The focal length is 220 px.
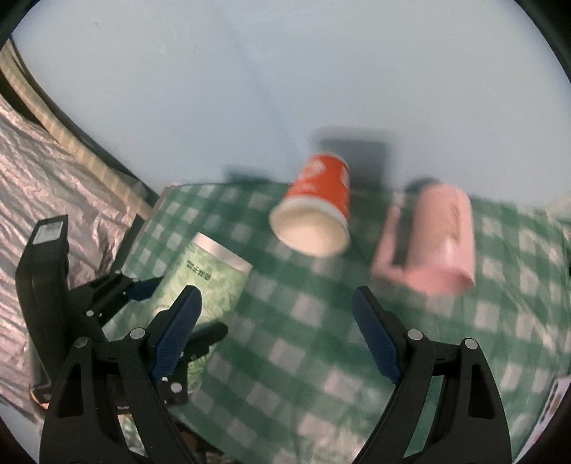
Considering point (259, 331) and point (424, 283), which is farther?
point (259, 331)

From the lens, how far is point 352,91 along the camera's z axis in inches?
6.83

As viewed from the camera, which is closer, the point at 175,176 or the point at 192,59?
the point at 192,59

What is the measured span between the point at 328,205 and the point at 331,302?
104 millimetres

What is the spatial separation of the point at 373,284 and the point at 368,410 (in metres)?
0.138

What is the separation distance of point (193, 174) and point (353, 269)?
360 millimetres

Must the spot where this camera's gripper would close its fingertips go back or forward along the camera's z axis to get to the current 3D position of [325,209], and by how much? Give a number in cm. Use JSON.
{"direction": "forward", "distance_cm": 6.8}

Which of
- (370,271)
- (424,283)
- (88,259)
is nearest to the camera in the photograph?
(424,283)

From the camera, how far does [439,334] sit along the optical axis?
0.161 metres

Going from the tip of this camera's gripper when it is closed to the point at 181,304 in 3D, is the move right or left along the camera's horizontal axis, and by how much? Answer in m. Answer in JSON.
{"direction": "left", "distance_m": 0.045}

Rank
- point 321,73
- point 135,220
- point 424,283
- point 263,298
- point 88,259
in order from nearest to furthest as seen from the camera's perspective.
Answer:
point 321,73
point 424,283
point 263,298
point 88,259
point 135,220

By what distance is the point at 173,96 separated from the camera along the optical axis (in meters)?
0.242

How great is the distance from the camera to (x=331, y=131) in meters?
0.229

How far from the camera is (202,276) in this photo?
0.160 metres

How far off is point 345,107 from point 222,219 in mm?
252

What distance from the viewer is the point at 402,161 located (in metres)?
0.222

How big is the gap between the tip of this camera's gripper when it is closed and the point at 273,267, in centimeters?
14.5

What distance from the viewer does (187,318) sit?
0.091 meters

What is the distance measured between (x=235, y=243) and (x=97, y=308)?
0.211m

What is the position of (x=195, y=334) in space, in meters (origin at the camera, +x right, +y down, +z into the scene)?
(-0.060, 0.076, 0.142)

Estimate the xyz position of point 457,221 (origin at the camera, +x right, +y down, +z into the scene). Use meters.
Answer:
(0.157, -0.009, 0.144)

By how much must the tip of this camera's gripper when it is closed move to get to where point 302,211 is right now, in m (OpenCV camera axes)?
(0.023, -0.056, 0.083)

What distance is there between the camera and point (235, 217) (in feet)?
1.129

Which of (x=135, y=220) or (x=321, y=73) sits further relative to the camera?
(x=135, y=220)

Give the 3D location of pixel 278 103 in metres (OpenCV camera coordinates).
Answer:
(0.001, -0.144, 0.217)

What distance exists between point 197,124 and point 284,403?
380mm

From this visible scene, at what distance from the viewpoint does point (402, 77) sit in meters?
0.136
